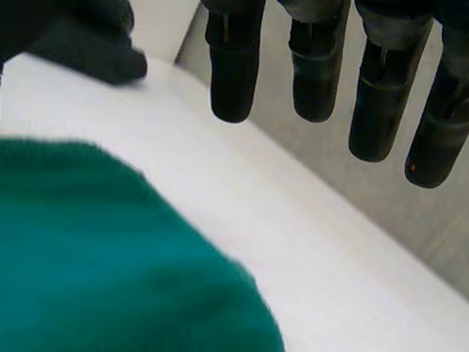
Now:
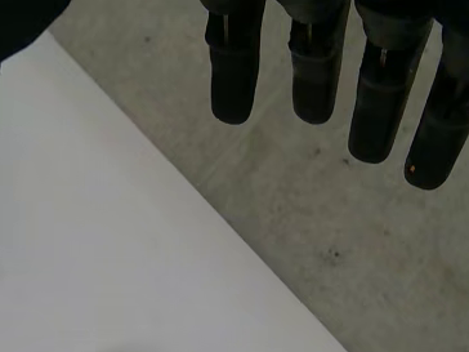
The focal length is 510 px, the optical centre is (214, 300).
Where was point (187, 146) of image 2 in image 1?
[407, 217]
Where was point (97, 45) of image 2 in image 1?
[297, 124]
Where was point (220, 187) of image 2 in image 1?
[453, 259]
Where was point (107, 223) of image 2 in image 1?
[369, 345]
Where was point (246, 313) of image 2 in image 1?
out of view
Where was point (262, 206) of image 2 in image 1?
out of view
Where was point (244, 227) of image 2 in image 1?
out of view
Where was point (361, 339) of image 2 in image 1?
out of view
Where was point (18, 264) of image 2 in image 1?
out of view
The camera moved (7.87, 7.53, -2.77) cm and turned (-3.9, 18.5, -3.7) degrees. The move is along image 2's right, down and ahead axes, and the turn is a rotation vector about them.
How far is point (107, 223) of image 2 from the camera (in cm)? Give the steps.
In image 1: (369, 345)
Lens distortion: small
With the camera's turn undone = (369, 345) rotated by (3.9, -18.5, 3.7) degrees = (198, 313)
Parallax in x = 198 - 107 = 91 px
Pixels from centre = 198 - 214 = -16 px
Depth = (focal length * move right - pixels from centre * move ahead) / parallax = (510 * 7.87 - (-16) * (-2.77)) / 91 = (4013.7 - 44.32) / 91 = 3969.38 / 91 = 43.6 cm
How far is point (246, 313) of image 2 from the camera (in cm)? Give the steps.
In image 1: out of view, so can't triangulate
Depth: about 50.4 cm
